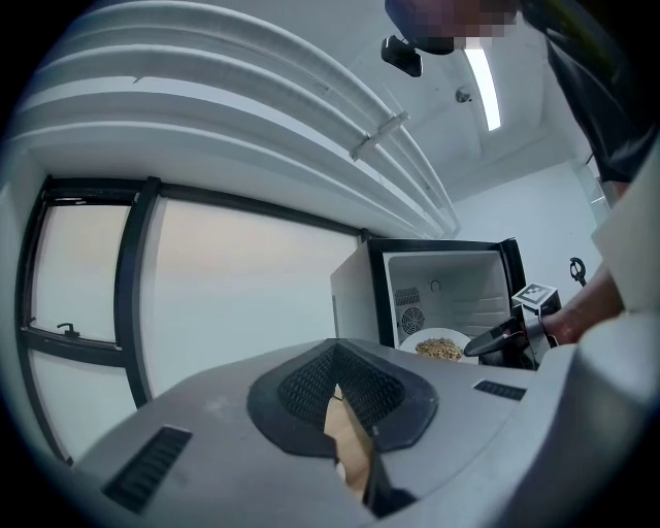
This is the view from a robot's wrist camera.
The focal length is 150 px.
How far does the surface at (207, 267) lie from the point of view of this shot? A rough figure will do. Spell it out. Six hundred eighty-nine millimetres
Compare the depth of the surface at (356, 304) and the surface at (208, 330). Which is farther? The surface at (208, 330)
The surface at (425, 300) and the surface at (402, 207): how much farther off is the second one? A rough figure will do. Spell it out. One thousand one hundred ten millimetres
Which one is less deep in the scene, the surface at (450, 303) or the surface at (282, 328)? The surface at (450, 303)
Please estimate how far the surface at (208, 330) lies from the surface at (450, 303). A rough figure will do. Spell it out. One thousand forty-four millimetres
